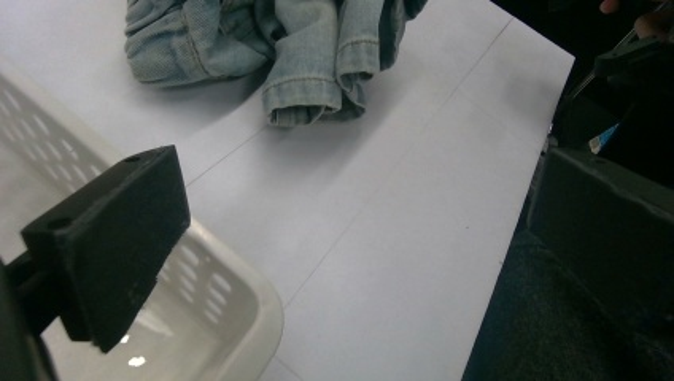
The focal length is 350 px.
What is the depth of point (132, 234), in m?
0.066
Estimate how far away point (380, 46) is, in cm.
27.0
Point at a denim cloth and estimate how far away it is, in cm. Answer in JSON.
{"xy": [197, 40], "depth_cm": 20.3}
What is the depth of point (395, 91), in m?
0.324
